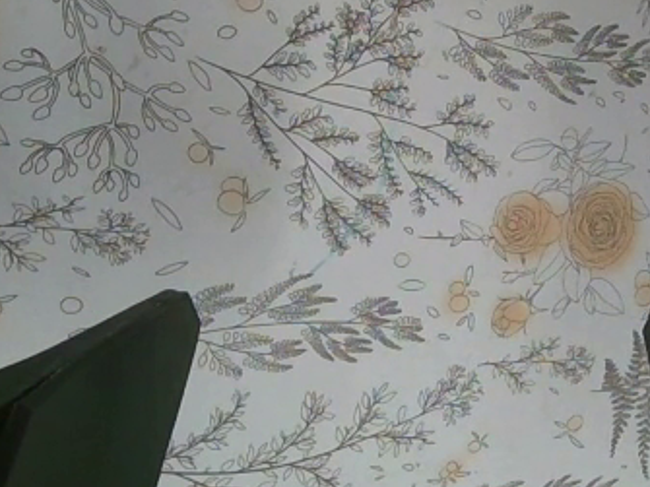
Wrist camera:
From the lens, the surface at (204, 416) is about 279 millimetres away.
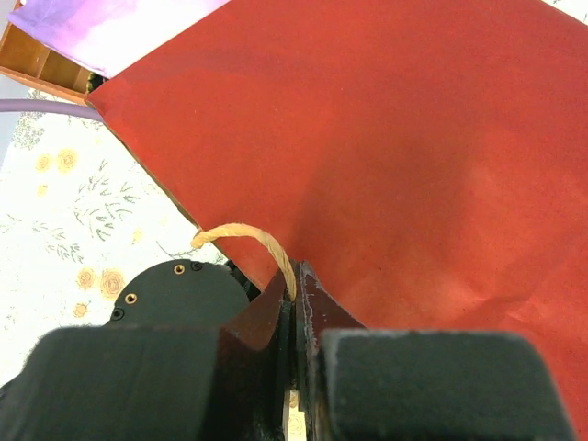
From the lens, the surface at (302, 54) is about 213 millimetres away.
